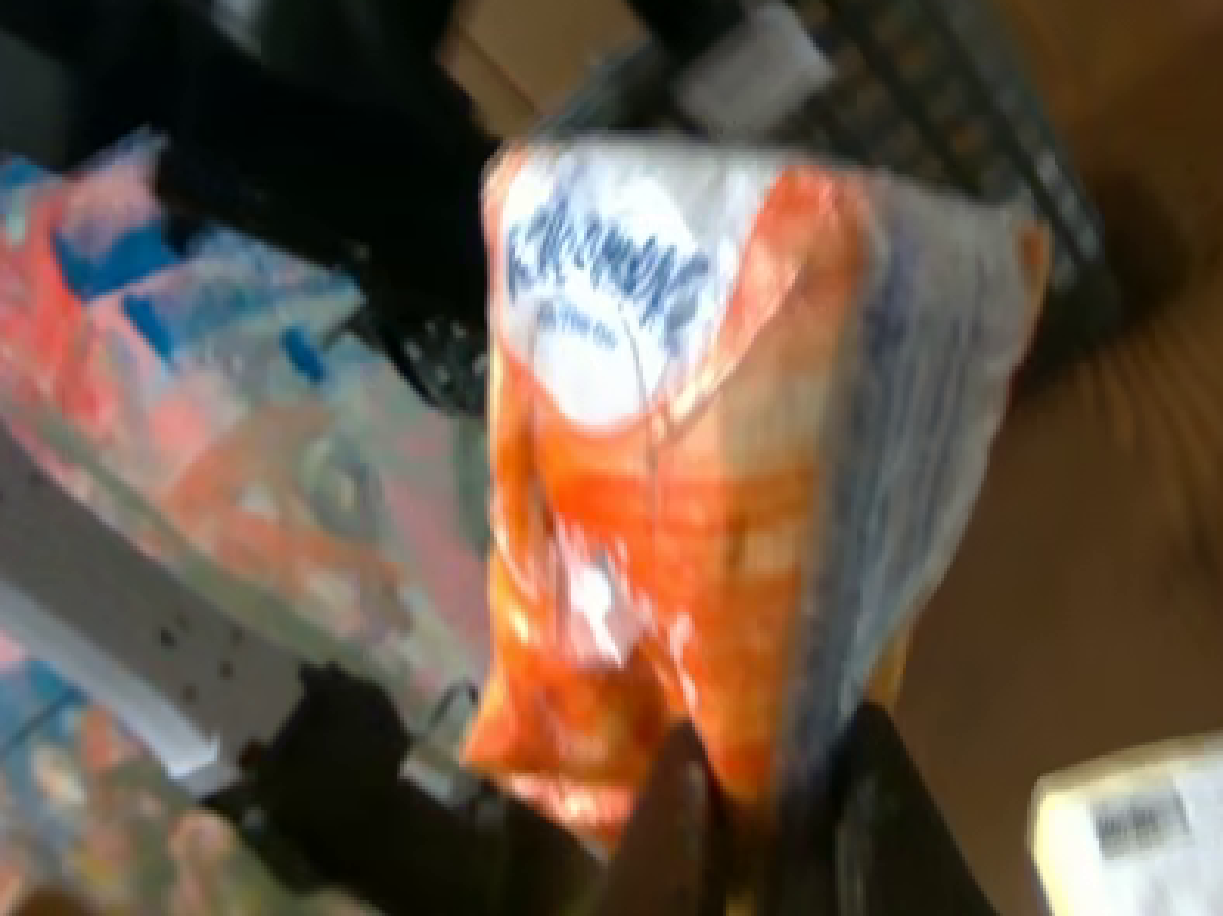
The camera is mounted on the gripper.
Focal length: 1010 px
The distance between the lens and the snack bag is 75 mm.
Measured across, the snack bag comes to 44 mm.
